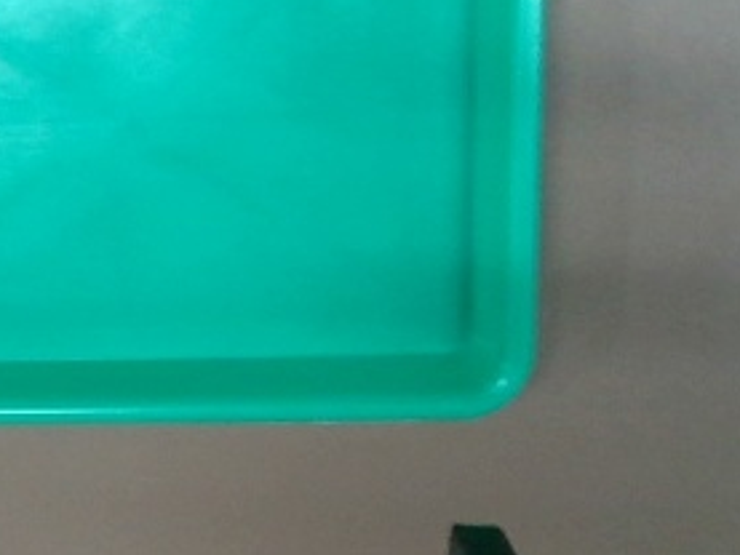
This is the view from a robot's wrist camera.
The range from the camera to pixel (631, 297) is 0.470m.
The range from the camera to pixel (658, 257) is 0.466m.
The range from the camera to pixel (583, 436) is 0.486m.
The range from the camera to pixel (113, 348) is 0.449m.
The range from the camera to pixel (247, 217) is 0.439m.
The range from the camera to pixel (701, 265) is 0.469m.
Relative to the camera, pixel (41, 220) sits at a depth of 0.430m.
